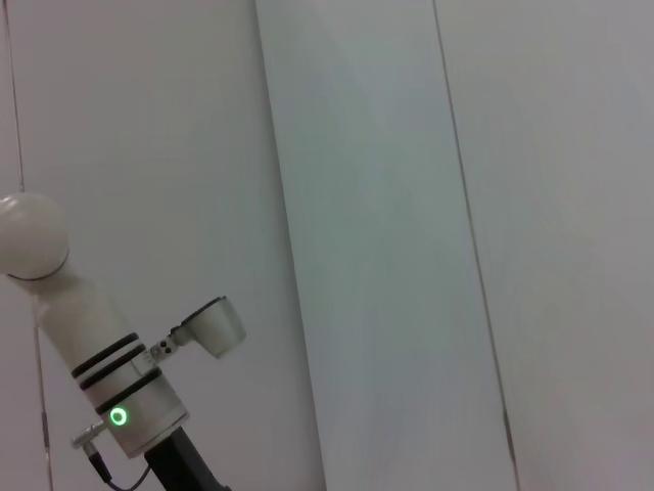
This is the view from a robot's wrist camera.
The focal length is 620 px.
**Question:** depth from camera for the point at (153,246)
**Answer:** 85.9 cm

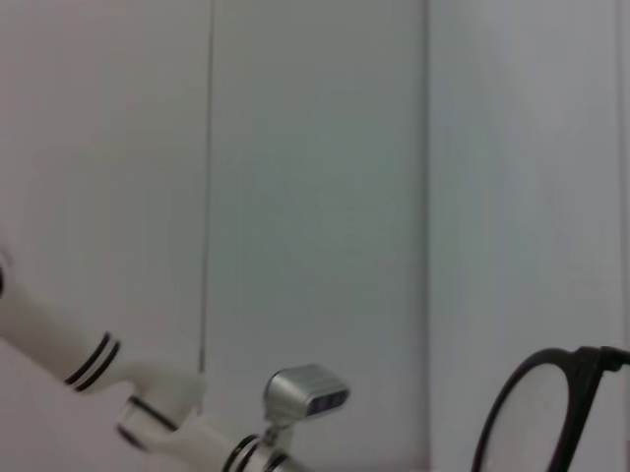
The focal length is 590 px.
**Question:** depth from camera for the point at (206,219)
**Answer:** 86.3 cm

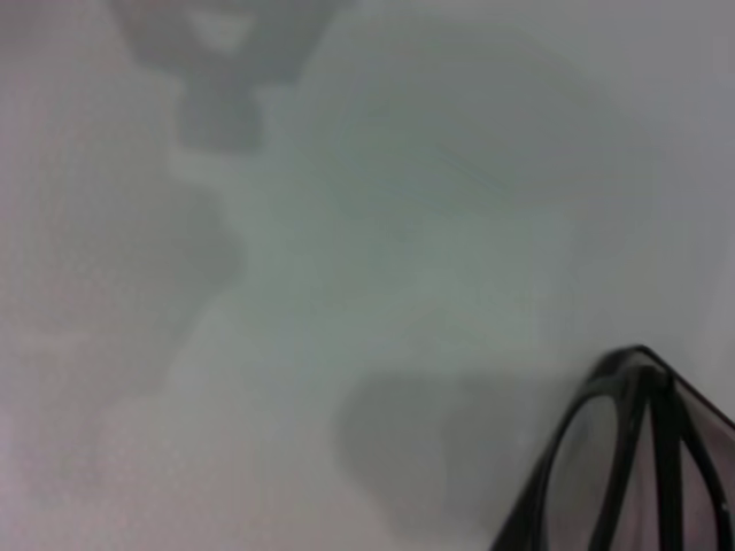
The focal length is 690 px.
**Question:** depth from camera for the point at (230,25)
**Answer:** 24.4 cm

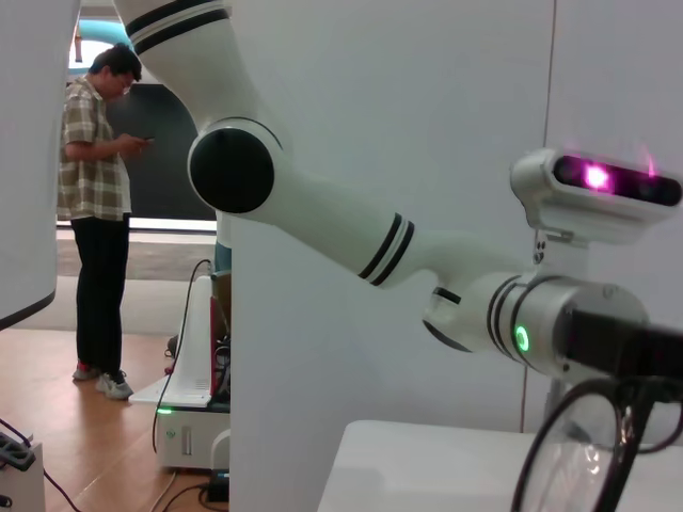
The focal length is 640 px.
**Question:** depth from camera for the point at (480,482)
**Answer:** 66.2 cm

